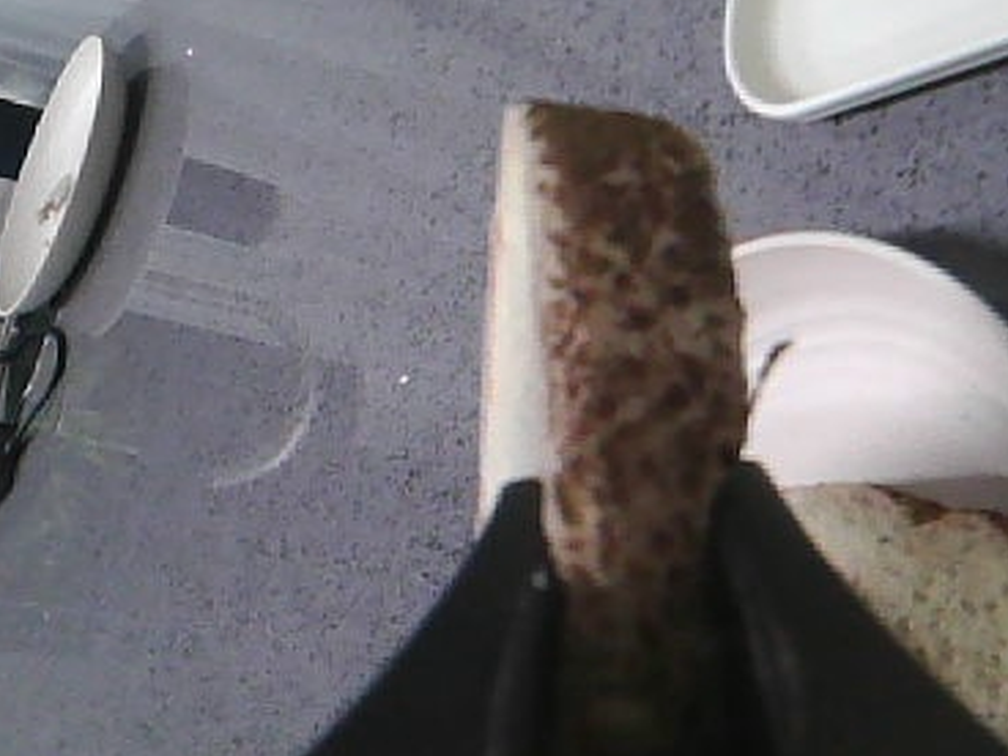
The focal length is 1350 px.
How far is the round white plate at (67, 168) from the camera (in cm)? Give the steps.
True size ≈ 19.6 cm
Opposite edges: (15, 313), (110, 51)
Apparent size = √((110 - 15)² + (313 - 51)²) = 279 px
Depth = focal length × true size / apparent size = 1350 × 19.6 / 279 = 94.8 cm
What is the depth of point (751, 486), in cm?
10.7
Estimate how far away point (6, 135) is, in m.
1.150
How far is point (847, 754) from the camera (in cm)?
7.2
